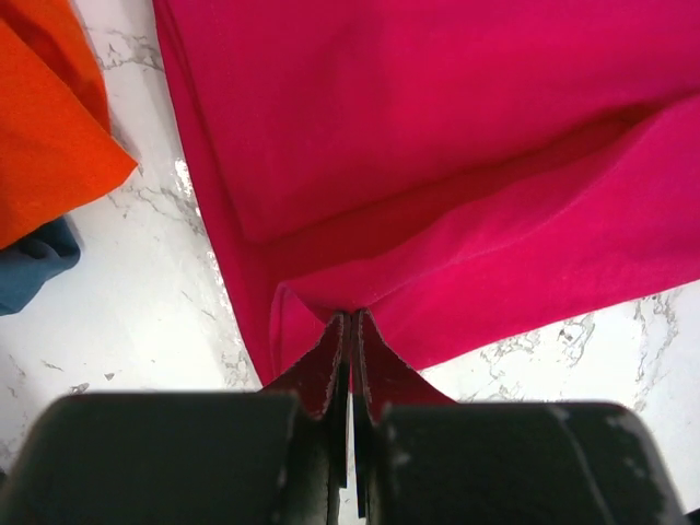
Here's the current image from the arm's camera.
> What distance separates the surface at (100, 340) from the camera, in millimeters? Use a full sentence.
The surface at (100, 340) lies at roughly 196 mm from the camera.
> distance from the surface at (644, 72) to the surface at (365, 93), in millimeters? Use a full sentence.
The real-world distance between the surface at (644, 72) and the surface at (365, 93) is approximately 145 mm.
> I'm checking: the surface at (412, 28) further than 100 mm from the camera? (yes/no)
yes
